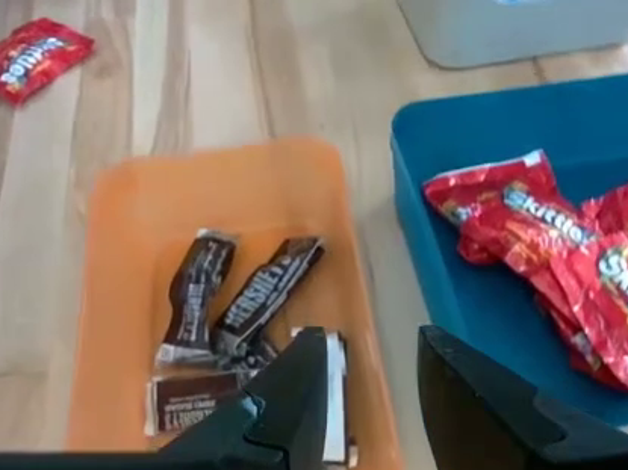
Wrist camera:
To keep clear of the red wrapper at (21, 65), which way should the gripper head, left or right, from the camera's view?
right

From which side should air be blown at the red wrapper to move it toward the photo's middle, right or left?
left

